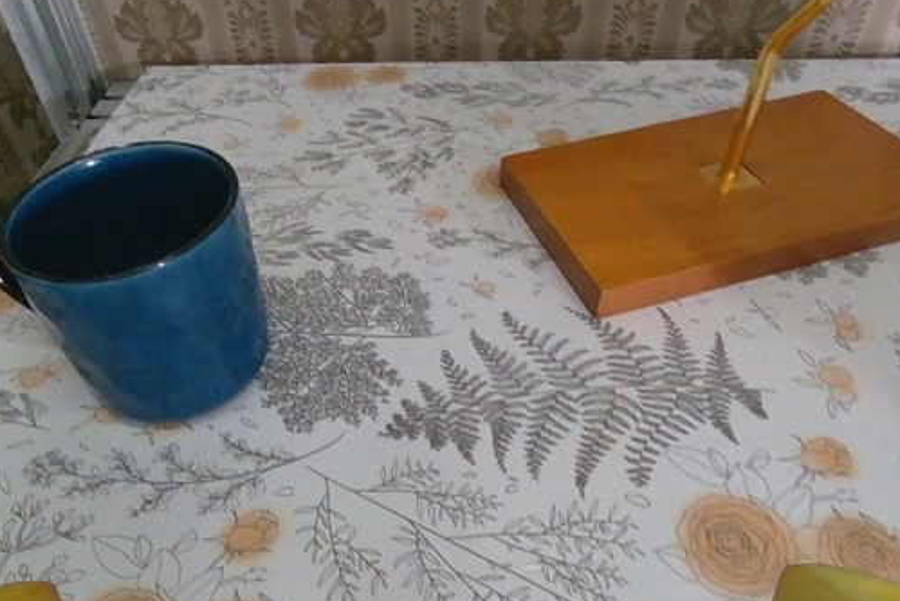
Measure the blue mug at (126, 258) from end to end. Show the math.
True size ≈ 11.5 cm
Endpoints: (75, 159), (206, 410)
Size in pixels = sqrt((206 - 75)^2 + (410 - 159)^2) = 283 px
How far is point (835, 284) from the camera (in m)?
0.334
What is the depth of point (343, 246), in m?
0.375
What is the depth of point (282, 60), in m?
0.548
